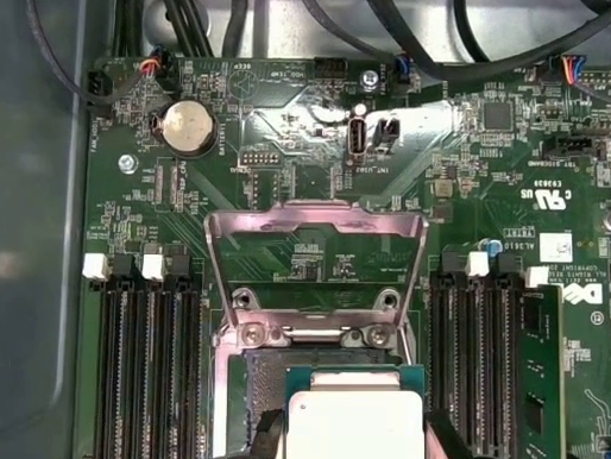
Distance from camera: which is greater, the spot at pixel 31,207 or the spot at pixel 415,247? Use a full sentence. -> Between the spot at pixel 31,207 and the spot at pixel 415,247, the one lying at greater depth is the spot at pixel 415,247.
At what distance from the camera does the spot at pixel 482,321 appear? [cm] Use a full sentence. -> The camera is separated from the spot at pixel 482,321 by 17.6 centimetres.
Work out how far the spot at pixel 587,400 is from the camera's viewpoint. [cm] Use a full sentence. -> The camera is separated from the spot at pixel 587,400 by 17.6 centimetres.
What's the depth of the spot at pixel 378,236 in this frame? [cm] Use a full sentence. -> The distance from the camera to the spot at pixel 378,236 comes out to 18.4 centimetres.
what depth is the spot at pixel 347,86 at
[cm] Use a full sentence. -> The camera is separated from the spot at pixel 347,86 by 19.0 centimetres.
